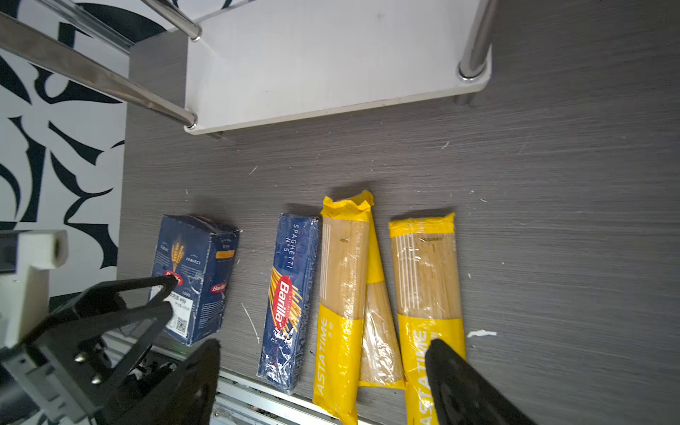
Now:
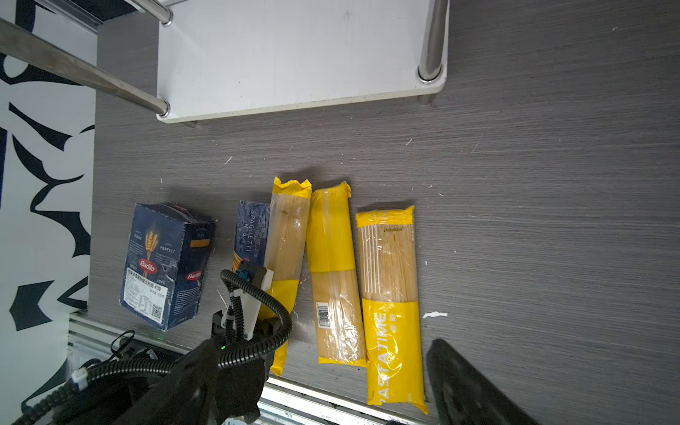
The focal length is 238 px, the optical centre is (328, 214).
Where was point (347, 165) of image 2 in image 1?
[377, 171]
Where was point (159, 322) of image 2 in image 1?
[184, 336]
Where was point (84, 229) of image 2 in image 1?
[112, 241]
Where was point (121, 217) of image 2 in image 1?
[147, 229]
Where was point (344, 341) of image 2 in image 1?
[378, 361]
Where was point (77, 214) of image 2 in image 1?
[105, 226]
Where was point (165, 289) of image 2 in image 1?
[190, 302]
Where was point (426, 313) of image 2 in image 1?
[471, 331]
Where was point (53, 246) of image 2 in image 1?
[83, 258]
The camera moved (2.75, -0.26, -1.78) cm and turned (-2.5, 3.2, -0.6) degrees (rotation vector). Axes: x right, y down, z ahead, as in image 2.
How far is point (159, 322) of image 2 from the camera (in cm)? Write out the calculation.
In image 1: (184, 336)
Lens distortion: small, but non-square pixels can throw off triangulation
Depth by eye ≈ 43.7 cm
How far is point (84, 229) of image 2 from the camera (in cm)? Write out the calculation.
In image 1: (112, 241)
Lens distortion: small
Without the rotation = (112, 241) rotated by (2.5, -3.2, 0.6) degrees = (87, 229)
Disparity in x = 87 - 84 = 3 px, too small to triangulate
Depth by eye ≈ 64.6 cm
